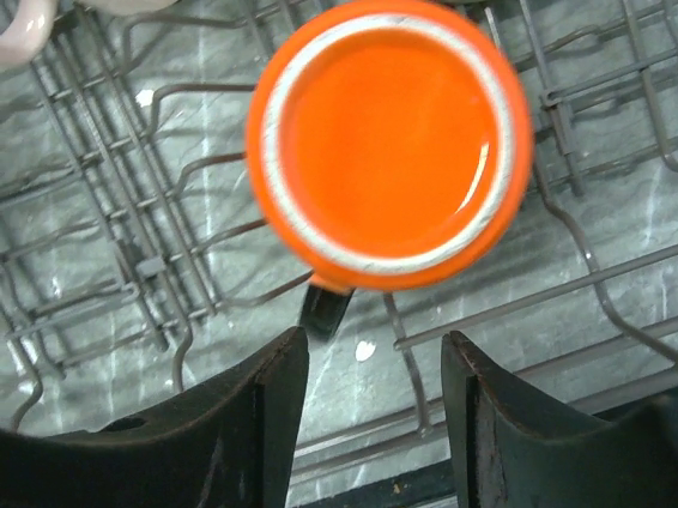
Give the along-axis distance from the fingertip plane to the orange-red mug. Use millimeters. 34 millimetres.
Which side of the fingers is the orange-red mug on, and how far over, in millimeters? 2 millimetres right.
